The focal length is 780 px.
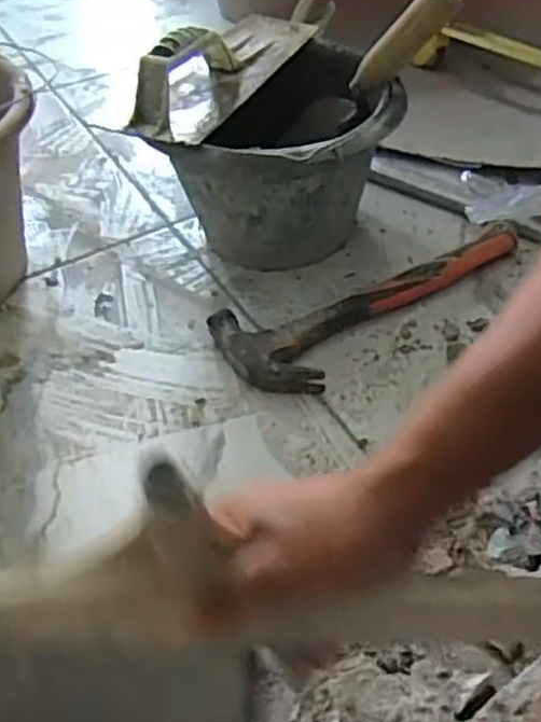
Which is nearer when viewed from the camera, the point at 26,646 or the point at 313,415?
the point at 26,646

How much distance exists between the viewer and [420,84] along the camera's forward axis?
1105 mm

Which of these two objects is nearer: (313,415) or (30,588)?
(30,588)

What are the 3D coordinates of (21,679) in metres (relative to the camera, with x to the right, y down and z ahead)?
(-0.125, 0.161, 0.437)

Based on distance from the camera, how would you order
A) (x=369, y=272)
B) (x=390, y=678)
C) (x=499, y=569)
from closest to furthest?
1. (x=390, y=678)
2. (x=499, y=569)
3. (x=369, y=272)

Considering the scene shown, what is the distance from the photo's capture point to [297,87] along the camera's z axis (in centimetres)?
78.0

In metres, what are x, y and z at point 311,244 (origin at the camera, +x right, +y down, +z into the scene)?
(0.044, -0.124, 0.809)

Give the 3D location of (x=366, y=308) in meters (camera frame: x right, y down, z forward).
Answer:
(0.093, -0.051, 0.737)

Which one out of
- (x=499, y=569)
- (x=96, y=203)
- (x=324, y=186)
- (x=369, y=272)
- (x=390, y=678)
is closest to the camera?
(x=390, y=678)

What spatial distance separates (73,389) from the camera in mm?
716

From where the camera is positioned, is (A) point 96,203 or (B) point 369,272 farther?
(A) point 96,203

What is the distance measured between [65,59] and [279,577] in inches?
42.57

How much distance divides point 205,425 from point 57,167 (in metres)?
0.488

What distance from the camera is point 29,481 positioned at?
2.135 feet

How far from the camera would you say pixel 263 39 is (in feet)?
2.678

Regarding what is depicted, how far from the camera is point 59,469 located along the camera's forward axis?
65.6cm

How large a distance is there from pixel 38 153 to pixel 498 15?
0.660 m

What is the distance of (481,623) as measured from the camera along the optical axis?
15.02 inches

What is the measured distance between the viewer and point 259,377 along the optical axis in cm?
68.0

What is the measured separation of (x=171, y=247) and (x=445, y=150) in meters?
0.367

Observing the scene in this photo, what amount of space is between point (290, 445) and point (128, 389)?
0.523ft

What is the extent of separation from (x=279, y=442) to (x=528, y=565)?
21.8 centimetres

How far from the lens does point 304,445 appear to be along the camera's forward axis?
65.2 cm
